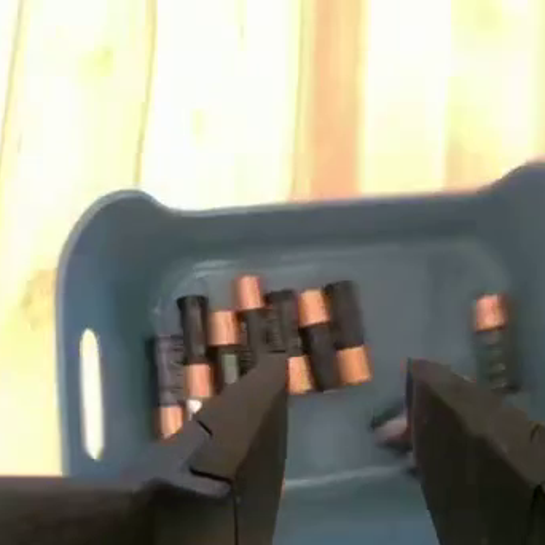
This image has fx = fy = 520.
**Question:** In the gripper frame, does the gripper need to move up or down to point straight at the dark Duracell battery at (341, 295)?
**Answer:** It's down in the gripper's frame.

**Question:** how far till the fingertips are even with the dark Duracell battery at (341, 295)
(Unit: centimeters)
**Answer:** 12.9 cm or so.

